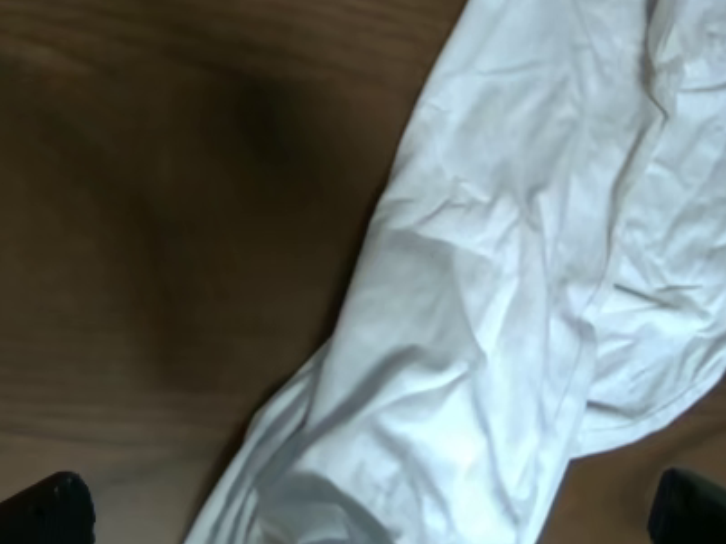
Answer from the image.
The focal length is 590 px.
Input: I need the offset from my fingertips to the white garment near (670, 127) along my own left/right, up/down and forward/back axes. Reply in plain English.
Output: Head 196 mm right, 3 mm up and 306 mm forward.
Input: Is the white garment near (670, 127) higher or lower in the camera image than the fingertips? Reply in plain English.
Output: The white garment near (670, 127) is higher in the camera image.
